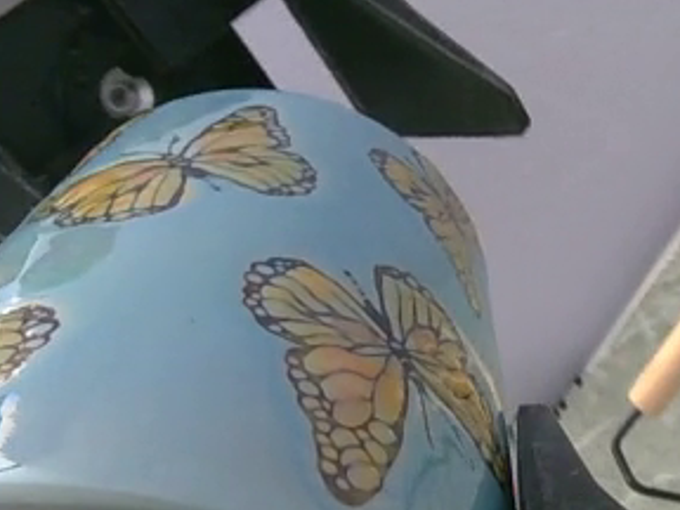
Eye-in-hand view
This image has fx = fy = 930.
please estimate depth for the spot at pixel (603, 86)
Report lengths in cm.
74.1
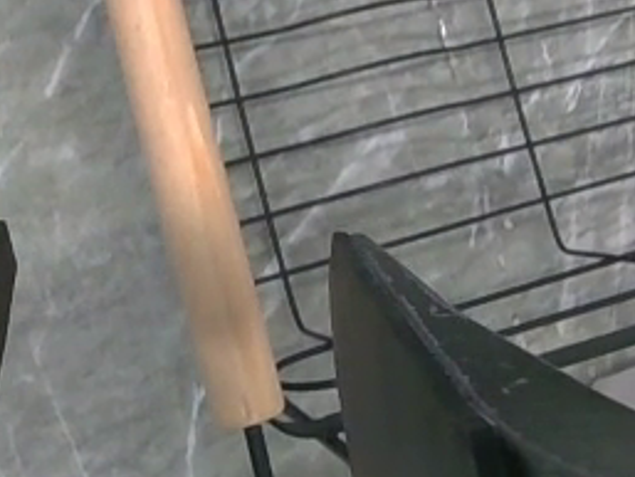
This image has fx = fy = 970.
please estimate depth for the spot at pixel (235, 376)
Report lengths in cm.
23.4
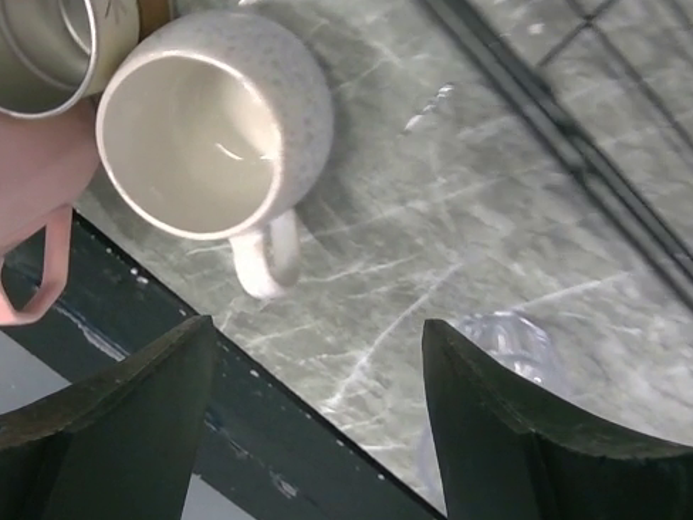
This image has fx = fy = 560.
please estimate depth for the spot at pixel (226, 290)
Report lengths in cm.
35.2
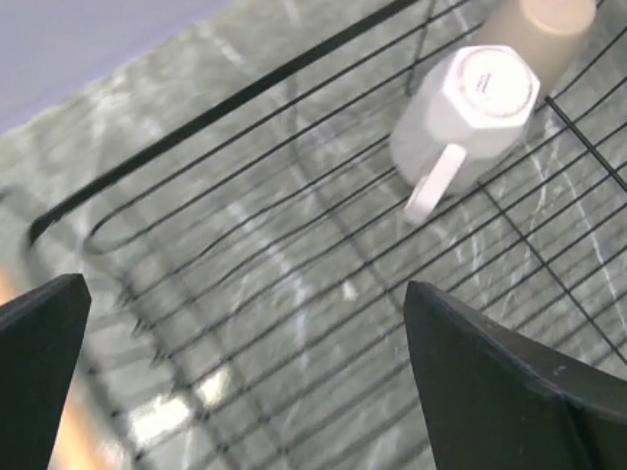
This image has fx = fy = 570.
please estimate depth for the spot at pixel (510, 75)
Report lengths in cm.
36.9
